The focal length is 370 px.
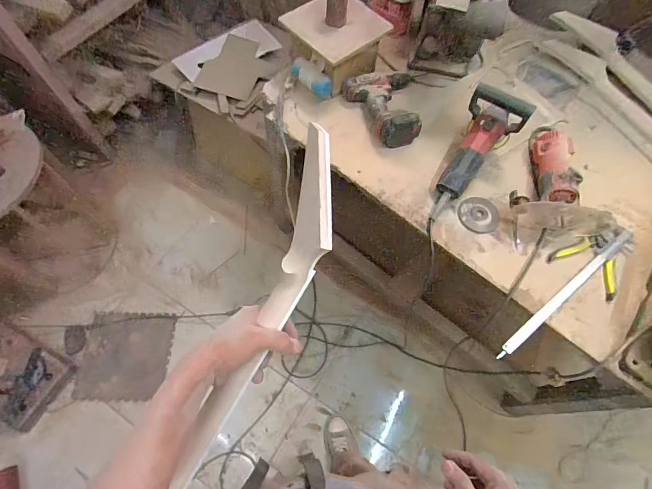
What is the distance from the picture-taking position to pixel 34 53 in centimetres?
122.5

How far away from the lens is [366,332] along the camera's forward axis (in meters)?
1.40

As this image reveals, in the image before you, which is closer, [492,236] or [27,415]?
[492,236]

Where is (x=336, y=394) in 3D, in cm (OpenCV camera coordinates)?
(3.6, 51.4, 127.8)

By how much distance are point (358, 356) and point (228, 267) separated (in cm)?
61.7

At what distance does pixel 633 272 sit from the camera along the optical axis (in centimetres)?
75.5

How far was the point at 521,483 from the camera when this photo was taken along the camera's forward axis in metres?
1.37

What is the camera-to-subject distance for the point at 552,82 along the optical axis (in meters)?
1.00

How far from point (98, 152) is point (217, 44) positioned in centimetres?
66.1

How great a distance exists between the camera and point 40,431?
3.951ft

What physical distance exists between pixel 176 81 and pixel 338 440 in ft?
4.52

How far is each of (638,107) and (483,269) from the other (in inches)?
24.25

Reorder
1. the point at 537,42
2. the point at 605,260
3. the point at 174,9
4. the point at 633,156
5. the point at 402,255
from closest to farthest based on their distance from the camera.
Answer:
the point at 605,260 < the point at 633,156 < the point at 537,42 < the point at 402,255 < the point at 174,9

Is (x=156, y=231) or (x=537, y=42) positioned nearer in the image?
(x=537, y=42)

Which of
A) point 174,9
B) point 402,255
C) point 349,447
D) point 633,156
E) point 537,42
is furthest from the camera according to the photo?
point 174,9

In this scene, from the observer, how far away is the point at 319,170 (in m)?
0.44

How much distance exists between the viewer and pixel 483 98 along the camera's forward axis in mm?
792

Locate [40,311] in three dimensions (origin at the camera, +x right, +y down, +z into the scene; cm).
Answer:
(-101.8, 24.0, 132.7)

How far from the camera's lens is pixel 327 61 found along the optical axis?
33.63 inches

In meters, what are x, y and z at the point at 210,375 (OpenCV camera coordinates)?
(-0.128, 0.145, 0.412)

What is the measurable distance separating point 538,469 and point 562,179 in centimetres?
113.4

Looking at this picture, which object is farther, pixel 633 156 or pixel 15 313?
pixel 15 313

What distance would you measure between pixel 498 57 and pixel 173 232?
1332 mm
